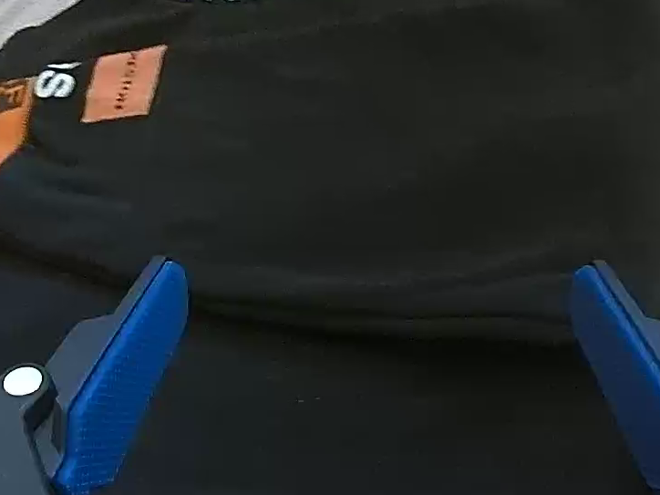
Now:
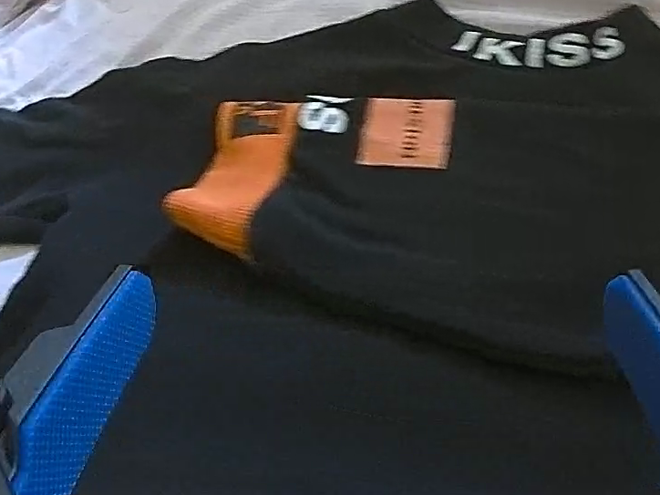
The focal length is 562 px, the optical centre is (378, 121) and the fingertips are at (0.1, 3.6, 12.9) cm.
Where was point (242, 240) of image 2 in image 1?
out of view
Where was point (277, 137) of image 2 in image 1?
[19, 110]
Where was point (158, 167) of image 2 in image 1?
out of view
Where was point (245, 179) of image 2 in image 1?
out of view
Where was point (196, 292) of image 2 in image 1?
out of view
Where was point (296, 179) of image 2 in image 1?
[29, 146]
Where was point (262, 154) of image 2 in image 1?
[9, 128]
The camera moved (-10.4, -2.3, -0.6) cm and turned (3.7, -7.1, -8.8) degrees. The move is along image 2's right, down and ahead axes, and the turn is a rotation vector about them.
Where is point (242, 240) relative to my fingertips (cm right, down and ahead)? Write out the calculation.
In image 1: out of view, so can't triangulate
Depth ≈ 23.9 cm
Right of the camera ≈ -6.0 cm
Down from the camera ≈ 5.3 cm
From the fingertips = (right, down, depth) − fingertips = (-6.0, 5.3, 23.9) − (0.1, 3.6, 12.9) = (-6.1, 1.7, 11.0) cm
If I closed now, would that point be between the fingertips? no
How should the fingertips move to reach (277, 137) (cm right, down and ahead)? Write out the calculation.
In image 1: (19, 110)
Lens distortion: too large to triangulate
Depth ≈ 28.3 cm
Right of the camera = (x − centre x) × depth ÷ focal length = (277 − 378) × 28.3 ÷ 562 = -5.1 cm
Down from the camera = (y − centre y) × depth ÷ focal length = (137 − 121) × 28.3 ÷ 562 = 0.8 cm
From the fingertips = (right, down, depth) − fingertips = (-5.1, 0.8, 28.3) − (0.1, 3.6, 12.9) = (-5.2, -2.8, 15.4) cm
If I closed now, would that point be between the fingertips? no
